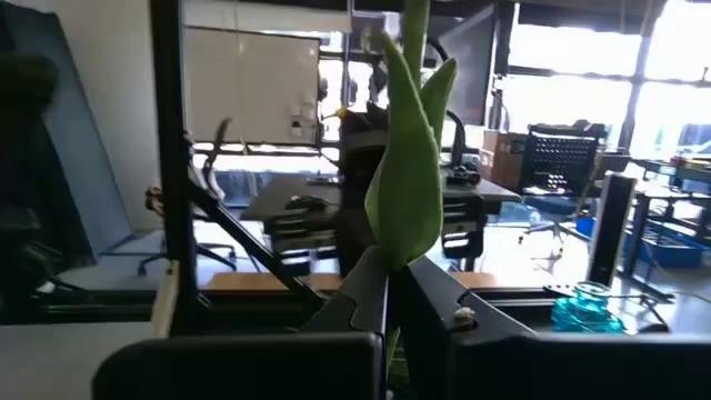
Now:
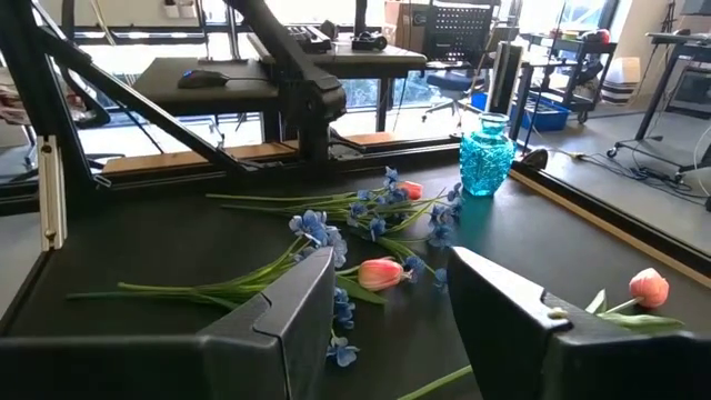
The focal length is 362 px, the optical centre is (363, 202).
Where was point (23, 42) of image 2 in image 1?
[177, 185]
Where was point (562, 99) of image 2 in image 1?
[693, 232]
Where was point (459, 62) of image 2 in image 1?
[560, 190]
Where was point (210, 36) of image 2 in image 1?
[324, 150]
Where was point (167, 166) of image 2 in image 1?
[258, 289]
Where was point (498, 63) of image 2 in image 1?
[606, 195]
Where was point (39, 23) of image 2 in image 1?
[191, 178]
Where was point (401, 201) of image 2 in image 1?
hidden
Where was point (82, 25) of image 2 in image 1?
[229, 140]
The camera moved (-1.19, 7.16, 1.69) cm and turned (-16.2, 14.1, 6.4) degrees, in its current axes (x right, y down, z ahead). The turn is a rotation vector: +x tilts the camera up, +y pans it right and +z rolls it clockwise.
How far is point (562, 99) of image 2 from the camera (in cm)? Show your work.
In image 1: (693, 232)
Lens distortion: small
Corrected for the turn = (693, 232) rotated by (16.2, -14.1, -6.4) degrees = (560, 104)
Disparity in y = 104 − 99 = 5 px, too small to triangulate
Estimated depth ≈ 421.4 cm
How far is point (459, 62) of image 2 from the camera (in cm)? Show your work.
In image 1: (560, 190)
Lens distortion: small
Corrected for the turn = (560, 190) rotated by (16.2, -14.1, -6.4) degrees = (456, 73)
Disparity in y = 73 − 62 = 11 px
Pixels from centre = 73 − 202 = -129 px
Depth = (focal length × move down − pixels from centre × move ahead) ÷ disparity = (362 × 7.16 − (-129) × 1.69) ÷ 11 = (2591.92 − (-218.01)) ÷ 11 = 2809.93 ÷ 11 = 255.4 cm
